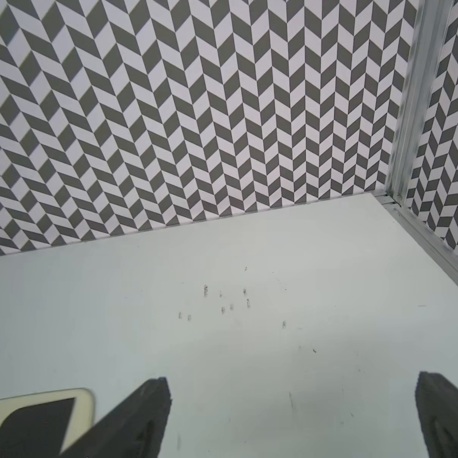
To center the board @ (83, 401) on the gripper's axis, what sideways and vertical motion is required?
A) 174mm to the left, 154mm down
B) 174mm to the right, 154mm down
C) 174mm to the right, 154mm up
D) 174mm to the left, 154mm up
A
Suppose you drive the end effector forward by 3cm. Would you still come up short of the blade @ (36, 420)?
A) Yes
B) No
A
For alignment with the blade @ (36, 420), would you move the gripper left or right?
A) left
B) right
A
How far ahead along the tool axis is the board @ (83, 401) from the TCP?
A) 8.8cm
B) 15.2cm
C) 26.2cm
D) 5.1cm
A
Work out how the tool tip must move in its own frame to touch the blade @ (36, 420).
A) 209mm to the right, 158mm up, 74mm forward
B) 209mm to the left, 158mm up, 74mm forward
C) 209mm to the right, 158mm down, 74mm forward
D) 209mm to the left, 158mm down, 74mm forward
D
